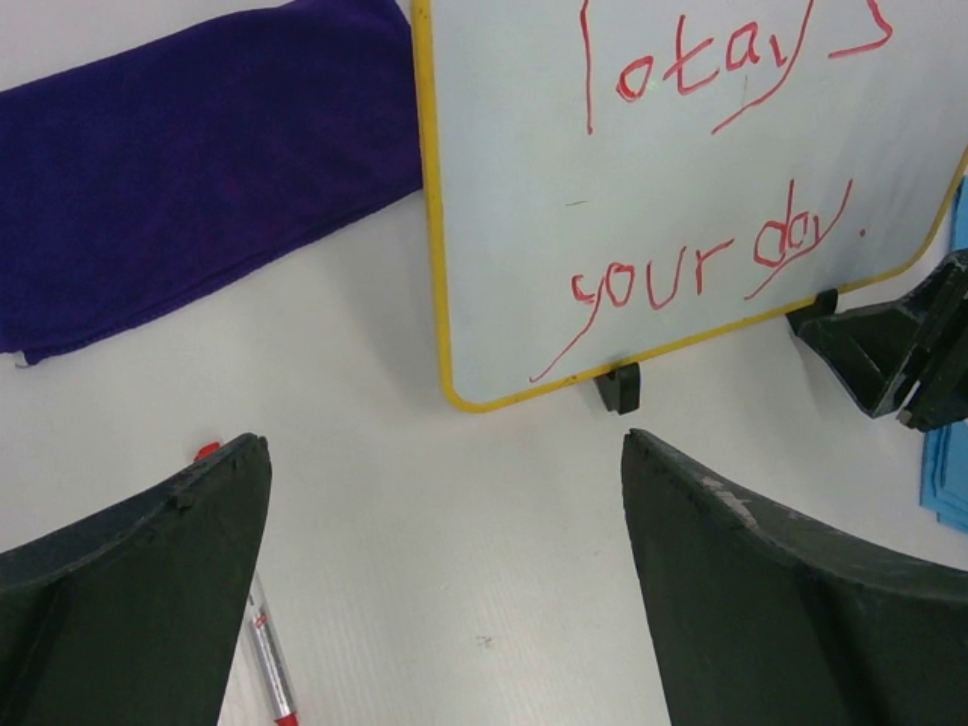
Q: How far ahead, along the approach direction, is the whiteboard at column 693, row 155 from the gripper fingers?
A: That'd be 18.5 cm.
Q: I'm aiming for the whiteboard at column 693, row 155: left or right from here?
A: The answer is right.
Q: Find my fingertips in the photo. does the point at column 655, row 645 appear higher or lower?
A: The point at column 655, row 645 is lower in the photo.
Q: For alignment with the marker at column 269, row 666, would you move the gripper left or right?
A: My answer: left.
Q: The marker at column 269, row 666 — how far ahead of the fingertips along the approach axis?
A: Around 0.7 cm to go.
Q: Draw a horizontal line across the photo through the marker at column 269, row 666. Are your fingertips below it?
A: No.
